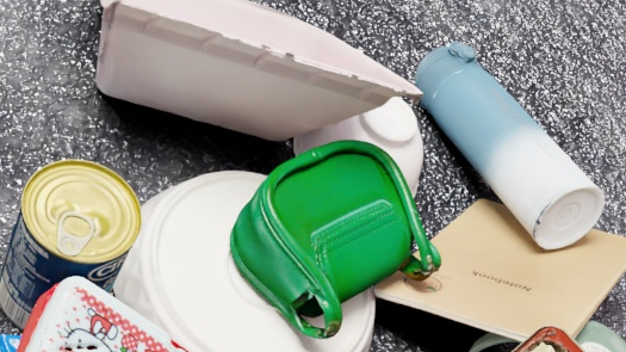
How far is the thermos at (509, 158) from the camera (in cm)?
92.3
